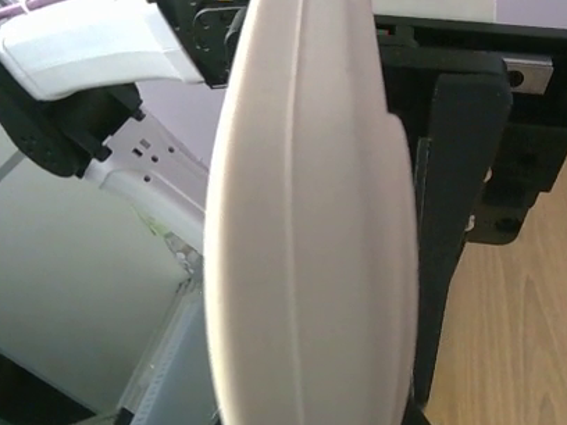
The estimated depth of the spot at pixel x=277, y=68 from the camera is 5.8 centimeters.
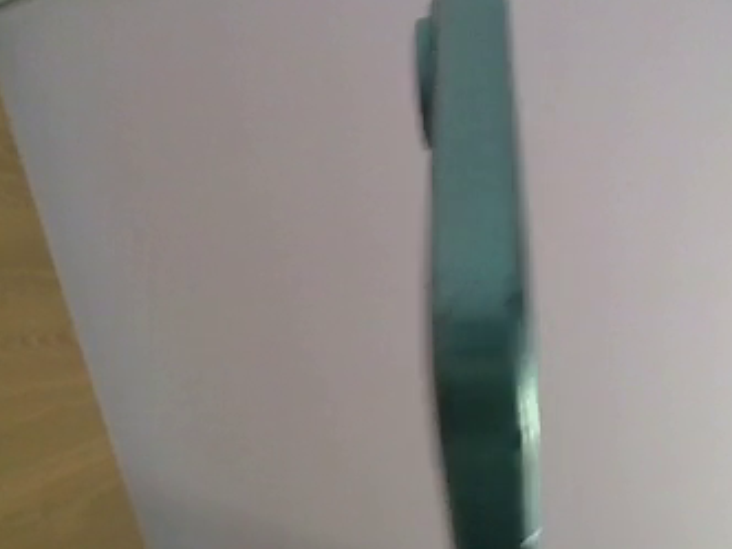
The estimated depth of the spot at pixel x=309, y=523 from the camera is 75.7 centimeters.
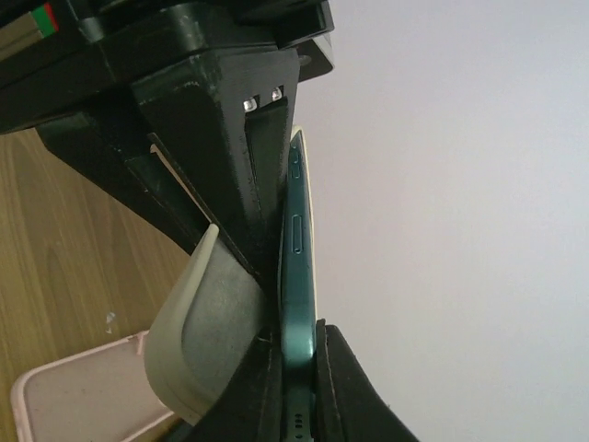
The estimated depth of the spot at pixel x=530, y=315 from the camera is 43.2 centimeters.
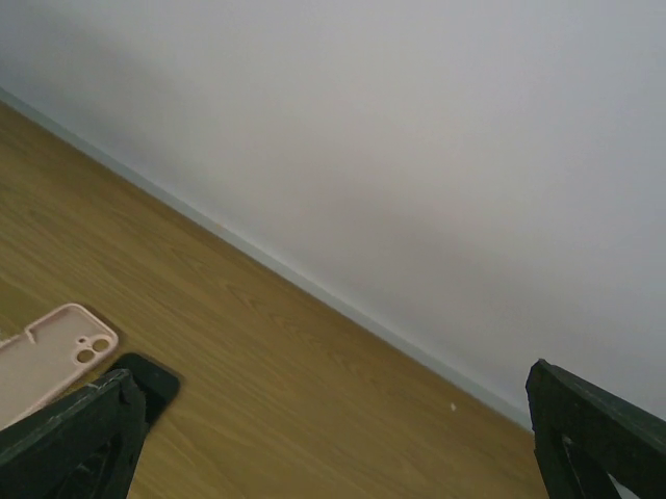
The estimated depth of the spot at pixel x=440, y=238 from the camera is 46.2 centimeters.
